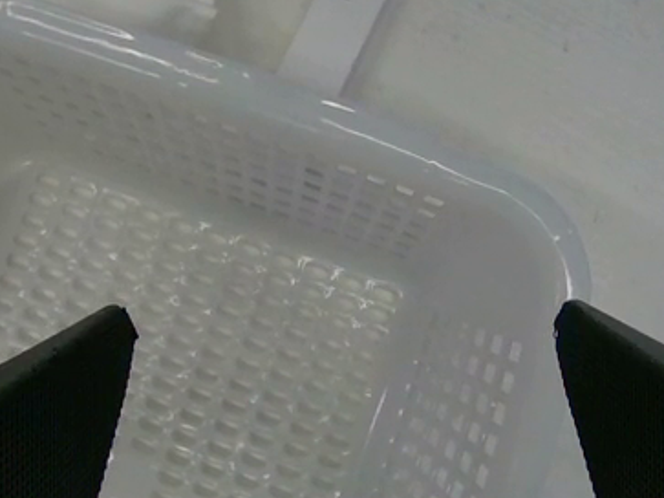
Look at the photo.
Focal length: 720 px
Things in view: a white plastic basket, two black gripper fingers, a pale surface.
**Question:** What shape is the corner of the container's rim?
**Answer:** Smoothly rounded

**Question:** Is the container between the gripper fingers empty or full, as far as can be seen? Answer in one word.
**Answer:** Empty

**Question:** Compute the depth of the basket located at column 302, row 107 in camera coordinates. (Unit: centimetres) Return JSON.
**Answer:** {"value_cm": 22.6}

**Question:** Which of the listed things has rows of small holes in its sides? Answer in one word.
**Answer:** Basket

